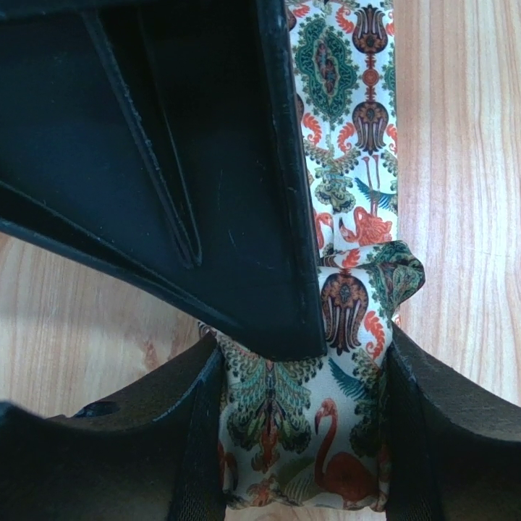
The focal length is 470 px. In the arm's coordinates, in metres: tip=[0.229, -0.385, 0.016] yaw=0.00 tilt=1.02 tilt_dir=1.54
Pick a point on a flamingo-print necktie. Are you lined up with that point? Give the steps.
Flamingo-print necktie: at (302, 447)
Where the gripper would land, going straight down: (308, 325)
Offset right in the image ≈ -0.002 m
Offset up in the image ≈ -0.029 m
Image right, in the arm's axes = (cos(yaw), sin(yaw)) = (cos(0.00), sin(0.00)) = (1.000, 0.000)
Image up, in the arm's axes = (-sin(yaw), cos(yaw)) = (0.000, 1.000)
Move = offset right * image right + offset up * image up = -0.002 * (1.000, 0.000) + (-0.029) * (0.000, 1.000) = (-0.002, -0.029) m
New position = tip + move = (0.229, -0.385) + (-0.002, -0.029) = (0.227, -0.414) m
Length of the move = sqrt((-0.002)^2 + (-0.029)^2) = 0.029 m
Lined up (within 0.02 m)? 0.029 >= 0.02, so no
